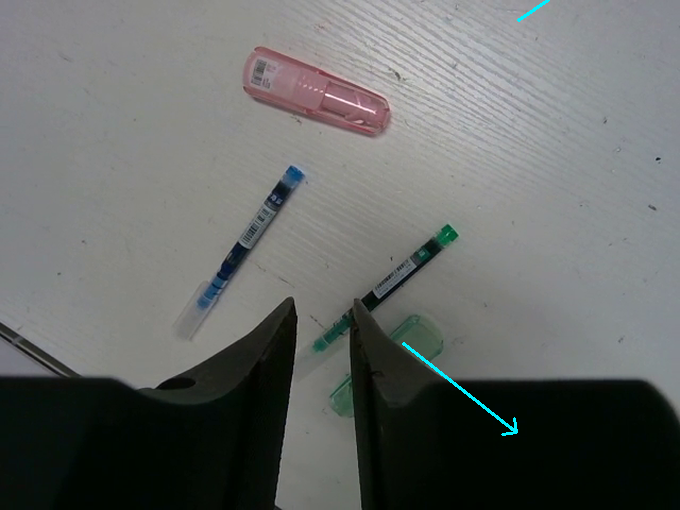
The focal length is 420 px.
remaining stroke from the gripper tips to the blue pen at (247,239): 0.091 m
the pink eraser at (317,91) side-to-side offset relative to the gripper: left: 0.007 m
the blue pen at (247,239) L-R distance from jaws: left: 0.052 m
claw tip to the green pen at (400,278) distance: 0.102 m
